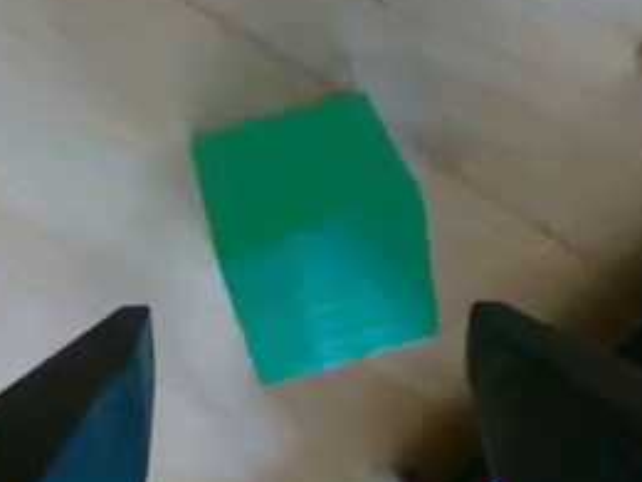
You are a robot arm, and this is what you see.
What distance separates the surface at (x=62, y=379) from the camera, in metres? 0.08 m
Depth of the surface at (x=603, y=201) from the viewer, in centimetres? 17 cm
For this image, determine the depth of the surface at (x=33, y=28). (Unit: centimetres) 12 cm
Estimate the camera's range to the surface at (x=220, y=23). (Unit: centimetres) 12 cm
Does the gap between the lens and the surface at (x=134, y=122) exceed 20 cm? no
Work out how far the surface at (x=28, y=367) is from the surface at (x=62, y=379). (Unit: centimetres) 9 cm
